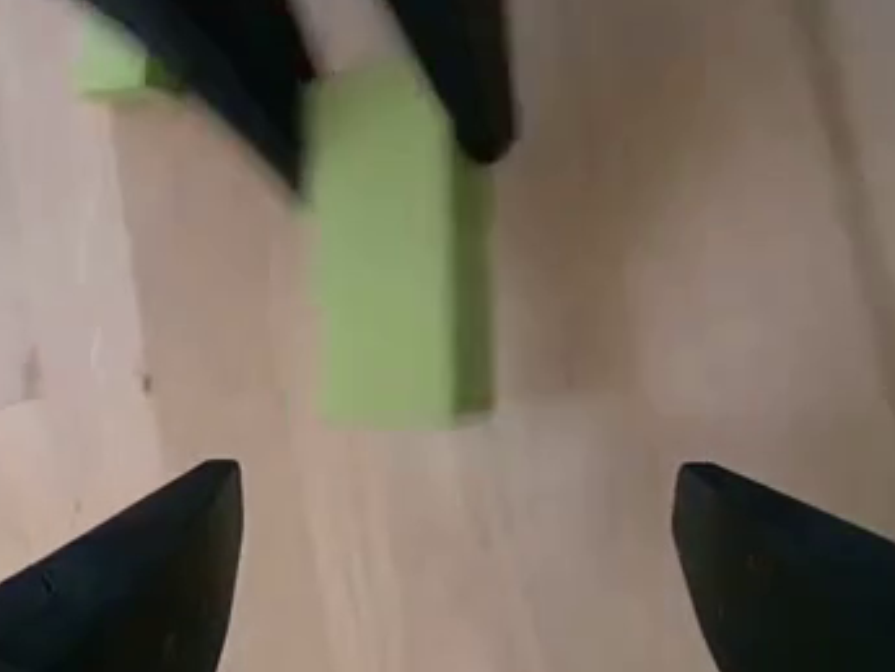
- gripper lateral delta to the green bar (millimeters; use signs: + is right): -8
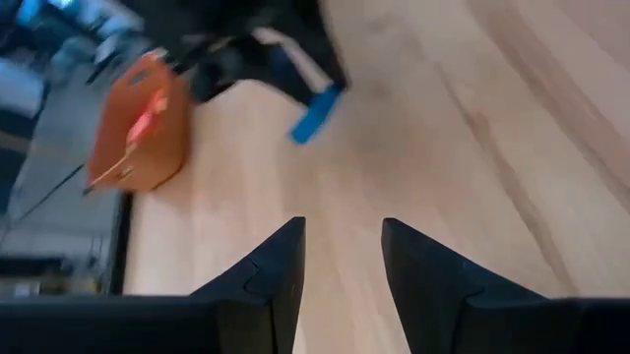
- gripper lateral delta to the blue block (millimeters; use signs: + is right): -11
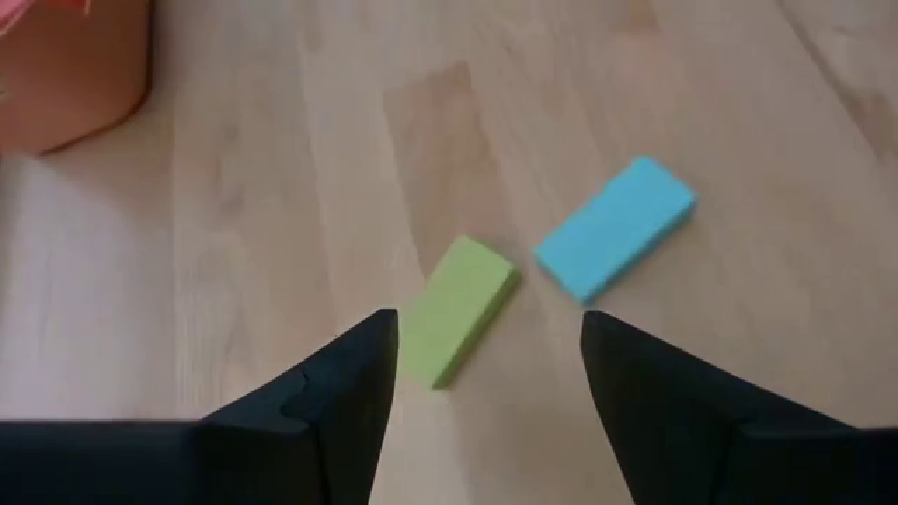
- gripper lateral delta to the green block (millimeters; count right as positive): -9
